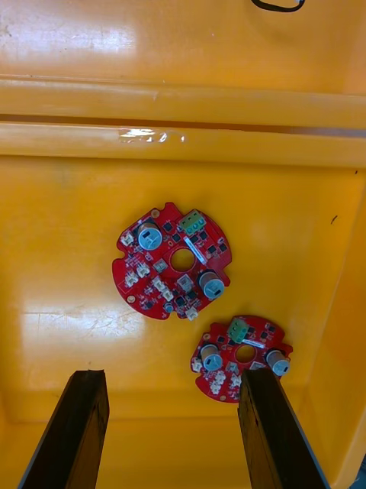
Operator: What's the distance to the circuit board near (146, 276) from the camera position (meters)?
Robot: 0.227 meters
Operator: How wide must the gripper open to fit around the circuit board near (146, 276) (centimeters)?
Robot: 9.1 centimeters
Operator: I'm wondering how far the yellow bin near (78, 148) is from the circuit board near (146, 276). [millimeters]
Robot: 114 millimeters
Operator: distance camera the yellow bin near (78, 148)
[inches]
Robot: 5.6 inches
